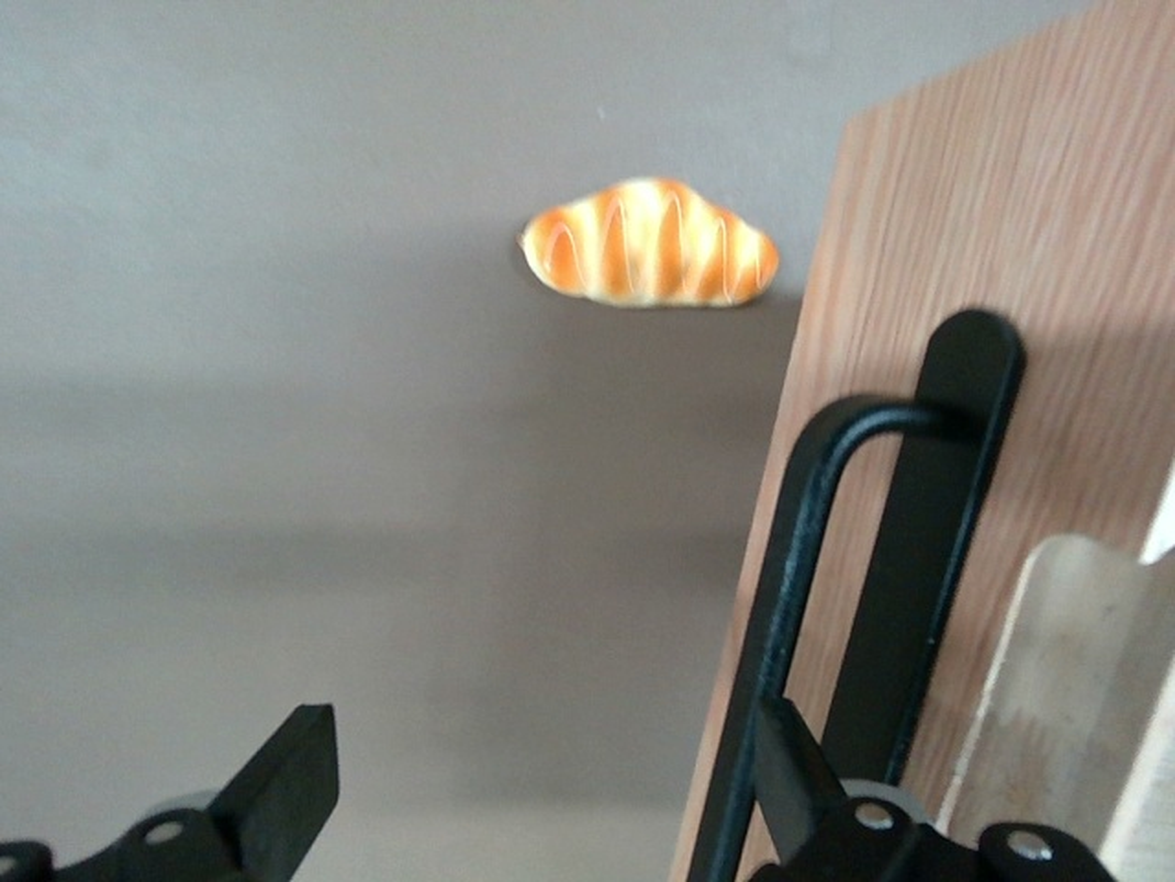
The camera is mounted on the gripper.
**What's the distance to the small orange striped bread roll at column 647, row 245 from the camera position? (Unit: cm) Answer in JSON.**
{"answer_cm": 35.0}

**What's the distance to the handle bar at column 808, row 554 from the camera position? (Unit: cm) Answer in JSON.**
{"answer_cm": 14.7}

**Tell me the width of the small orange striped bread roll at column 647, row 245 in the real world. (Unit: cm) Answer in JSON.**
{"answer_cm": 6.3}

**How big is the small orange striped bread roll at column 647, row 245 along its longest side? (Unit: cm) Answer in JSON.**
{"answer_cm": 13.1}

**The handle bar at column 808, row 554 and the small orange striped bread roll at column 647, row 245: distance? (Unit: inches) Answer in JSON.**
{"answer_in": 9.4}

